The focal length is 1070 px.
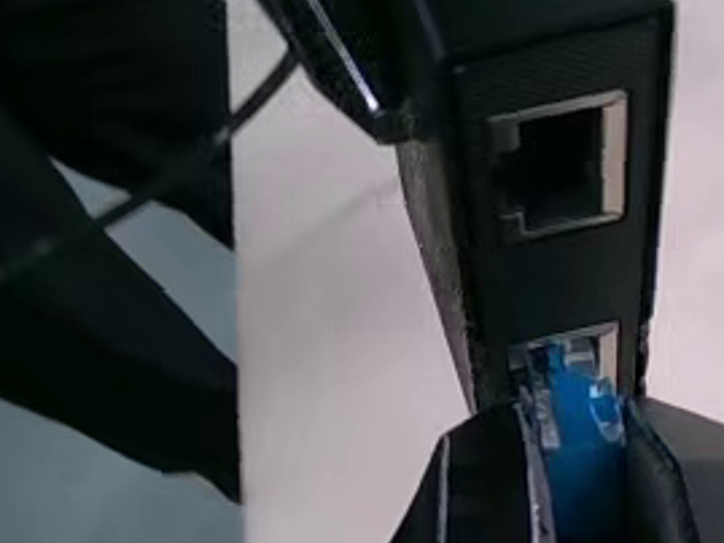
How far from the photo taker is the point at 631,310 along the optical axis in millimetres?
95

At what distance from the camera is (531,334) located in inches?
3.73

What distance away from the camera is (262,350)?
0.934 ft

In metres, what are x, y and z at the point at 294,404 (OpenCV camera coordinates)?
(-0.016, 0.033, 0.266)

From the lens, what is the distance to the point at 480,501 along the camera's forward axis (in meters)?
0.072

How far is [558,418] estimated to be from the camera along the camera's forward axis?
0.280 feet

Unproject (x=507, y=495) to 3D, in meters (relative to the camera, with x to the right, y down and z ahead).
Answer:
(0.010, 0.016, 0.072)

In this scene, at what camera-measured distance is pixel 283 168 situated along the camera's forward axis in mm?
317

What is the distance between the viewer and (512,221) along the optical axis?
0.282 feet

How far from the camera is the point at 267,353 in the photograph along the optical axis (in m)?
0.283

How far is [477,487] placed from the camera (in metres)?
0.073
